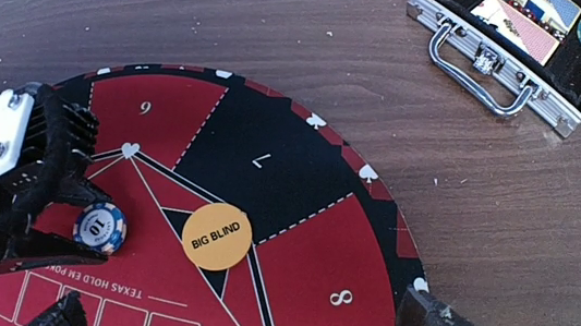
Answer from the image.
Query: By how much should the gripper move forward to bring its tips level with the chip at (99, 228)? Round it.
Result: 0.12 m
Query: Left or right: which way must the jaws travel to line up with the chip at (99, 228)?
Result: Left
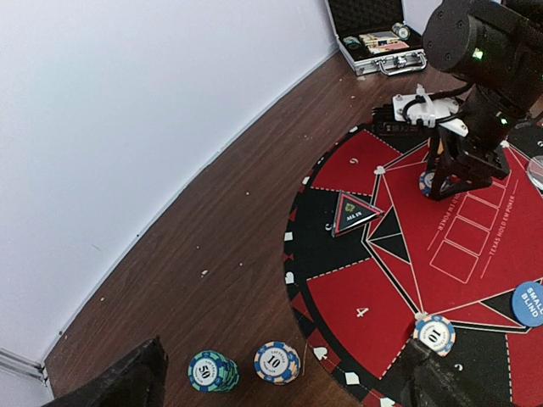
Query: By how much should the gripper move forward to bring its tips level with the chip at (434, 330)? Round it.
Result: 0.09 m
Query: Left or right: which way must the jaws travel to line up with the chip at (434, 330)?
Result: Right
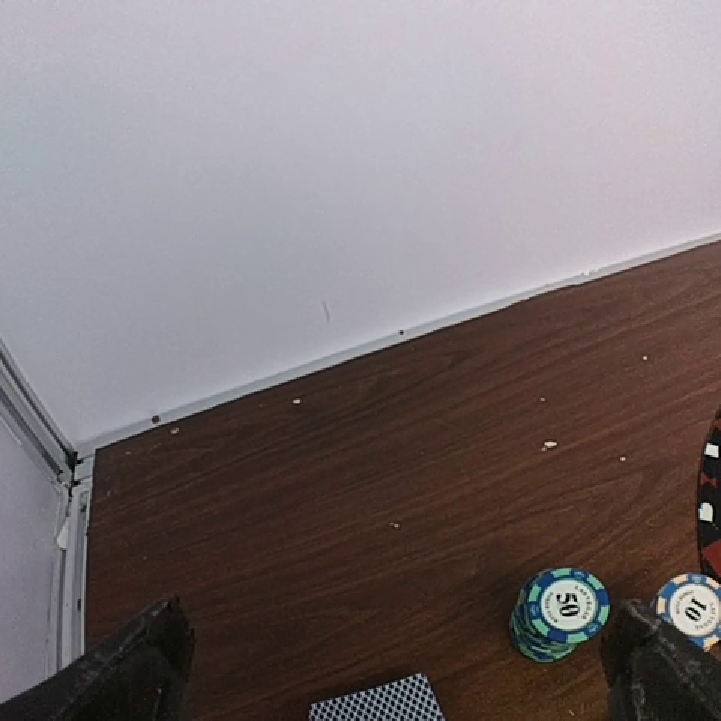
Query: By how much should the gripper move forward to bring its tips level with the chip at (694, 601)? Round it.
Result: 0.07 m
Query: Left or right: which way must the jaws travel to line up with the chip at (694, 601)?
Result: Right
